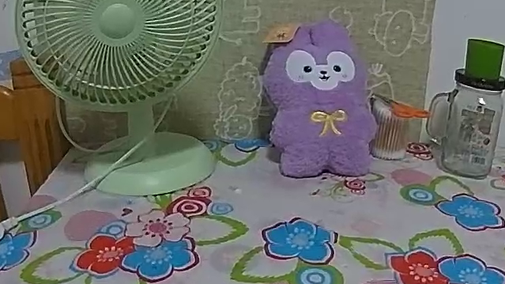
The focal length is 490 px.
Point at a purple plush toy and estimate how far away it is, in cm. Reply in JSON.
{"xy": [317, 77], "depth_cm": 60.6}
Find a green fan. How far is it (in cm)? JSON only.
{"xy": [119, 3], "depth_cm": 41.6}
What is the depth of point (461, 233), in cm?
50.9
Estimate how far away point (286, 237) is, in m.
0.488
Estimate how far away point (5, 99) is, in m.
0.615
